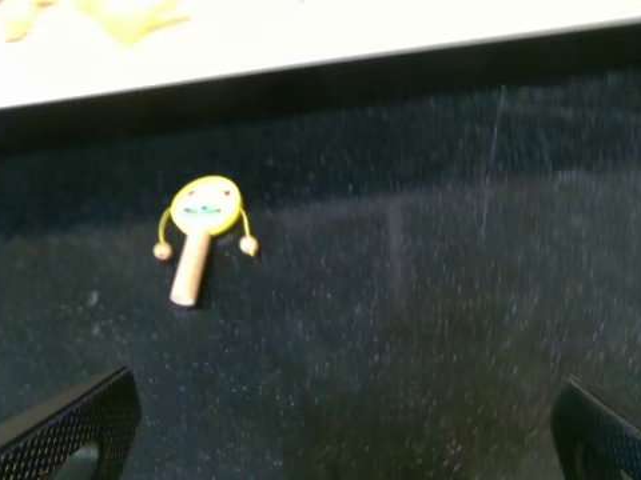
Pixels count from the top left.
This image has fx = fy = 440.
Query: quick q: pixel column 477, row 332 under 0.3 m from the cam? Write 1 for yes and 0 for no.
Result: 1
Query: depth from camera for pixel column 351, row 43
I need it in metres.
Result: It's about 0.274 m away.
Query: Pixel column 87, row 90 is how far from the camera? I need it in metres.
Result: Roughly 0.290 m.
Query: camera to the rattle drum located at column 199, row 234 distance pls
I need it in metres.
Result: The depth is 0.306 m.
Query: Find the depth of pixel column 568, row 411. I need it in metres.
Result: About 0.088 m from the camera.
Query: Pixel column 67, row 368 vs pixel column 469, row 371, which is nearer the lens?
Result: The closer one is pixel column 469, row 371.
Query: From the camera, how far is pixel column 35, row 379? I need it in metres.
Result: Close to 0.284 m.
